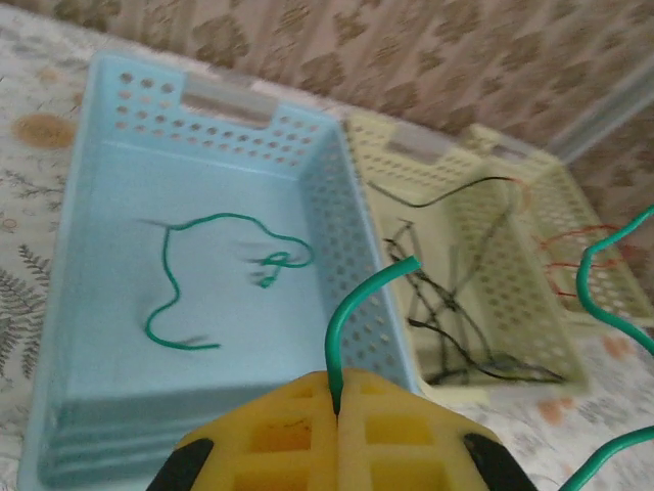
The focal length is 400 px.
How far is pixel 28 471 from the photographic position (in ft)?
0.50

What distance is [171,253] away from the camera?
1.036ft

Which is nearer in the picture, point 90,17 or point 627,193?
point 90,17

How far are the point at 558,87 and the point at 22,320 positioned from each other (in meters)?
0.80

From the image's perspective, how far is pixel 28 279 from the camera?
25.9 cm

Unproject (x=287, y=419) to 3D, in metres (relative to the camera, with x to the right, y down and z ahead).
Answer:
(-0.008, 0.031, 0.071)

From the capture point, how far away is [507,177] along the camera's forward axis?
0.64m

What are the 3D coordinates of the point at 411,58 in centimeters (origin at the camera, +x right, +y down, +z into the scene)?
(11.4, -26.4, 55.9)

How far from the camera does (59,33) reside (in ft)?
1.27

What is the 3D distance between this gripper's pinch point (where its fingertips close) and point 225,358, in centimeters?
21.9

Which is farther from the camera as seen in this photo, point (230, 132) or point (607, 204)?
point (607, 204)

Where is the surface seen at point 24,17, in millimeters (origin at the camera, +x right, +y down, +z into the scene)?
(-291, -217, 376)

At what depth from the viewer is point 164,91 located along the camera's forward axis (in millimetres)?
318

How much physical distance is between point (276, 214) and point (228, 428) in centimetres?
33.3

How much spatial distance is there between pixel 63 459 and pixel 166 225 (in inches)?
6.84

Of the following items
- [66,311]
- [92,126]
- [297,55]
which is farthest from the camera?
[297,55]

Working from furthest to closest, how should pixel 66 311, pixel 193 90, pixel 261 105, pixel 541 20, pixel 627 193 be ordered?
pixel 627 193 → pixel 541 20 → pixel 261 105 → pixel 193 90 → pixel 66 311

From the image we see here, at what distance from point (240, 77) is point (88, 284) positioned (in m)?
0.33

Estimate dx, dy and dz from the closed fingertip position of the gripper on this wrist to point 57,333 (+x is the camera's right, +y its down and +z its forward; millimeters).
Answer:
(-132, 8, 95)

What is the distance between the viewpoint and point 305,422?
0.07 meters

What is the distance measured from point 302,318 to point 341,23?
1.214 ft

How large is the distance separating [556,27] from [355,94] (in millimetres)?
309

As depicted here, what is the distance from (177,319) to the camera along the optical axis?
0.954 ft

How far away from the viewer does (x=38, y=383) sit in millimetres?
167

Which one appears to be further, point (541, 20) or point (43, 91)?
point (541, 20)

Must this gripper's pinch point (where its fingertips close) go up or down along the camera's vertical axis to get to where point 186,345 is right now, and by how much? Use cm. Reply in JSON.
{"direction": "down", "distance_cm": 3.6}

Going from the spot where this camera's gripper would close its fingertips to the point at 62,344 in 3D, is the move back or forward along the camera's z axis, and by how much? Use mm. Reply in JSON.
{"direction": "forward", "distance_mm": 112}
